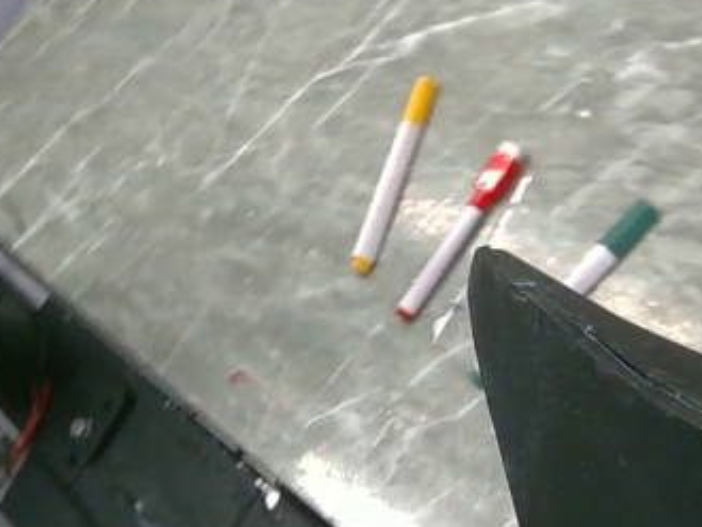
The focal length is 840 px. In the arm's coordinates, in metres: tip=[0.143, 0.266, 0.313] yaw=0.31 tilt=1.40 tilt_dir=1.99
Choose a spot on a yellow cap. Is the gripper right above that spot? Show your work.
Yellow cap: at (420, 100)
Spot straight below the gripper: (606, 478)
Error right in the image ≈ -0.065 m
Error up in the image ≈ 0.217 m
Image right, in the arm's axes = (cos(yaw), sin(yaw)) = (cos(0.31), sin(0.31)) = (0.952, 0.305)
Image up, in the arm's axes = (-sin(yaw), cos(yaw)) = (-0.305, 0.952)
Move = error right × image right + error up × image up = -0.065 × (0.952, 0.305) + 0.217 × (-0.305, 0.952) = (-0.128, 0.187) m
Target = tip + move = (0.143, 0.266) + (-0.128, 0.187) = (0.015, 0.453) m
Length of the move = √((-0.128)² + 0.187²) = 0.227 m
Lined up (within 0.02 m)? 0.227 ≥ 0.02, so no
